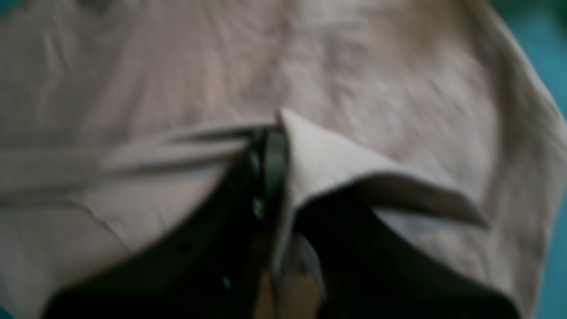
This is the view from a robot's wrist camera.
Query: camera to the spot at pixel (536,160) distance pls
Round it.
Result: About 4 inches
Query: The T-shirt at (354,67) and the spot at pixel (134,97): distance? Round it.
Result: About 6 inches
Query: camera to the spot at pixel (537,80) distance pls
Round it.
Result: About 5 inches
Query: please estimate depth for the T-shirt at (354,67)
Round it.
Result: About 6 inches
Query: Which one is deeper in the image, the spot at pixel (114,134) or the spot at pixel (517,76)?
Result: The spot at pixel (114,134)
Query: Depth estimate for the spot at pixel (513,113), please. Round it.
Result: About 5 inches
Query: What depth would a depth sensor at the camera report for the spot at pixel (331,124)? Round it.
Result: About 5 inches
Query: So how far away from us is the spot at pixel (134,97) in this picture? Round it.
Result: About 7 inches
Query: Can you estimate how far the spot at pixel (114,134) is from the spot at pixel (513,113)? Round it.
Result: About 9 inches
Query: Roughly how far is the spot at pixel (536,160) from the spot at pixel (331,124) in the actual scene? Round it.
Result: About 4 inches
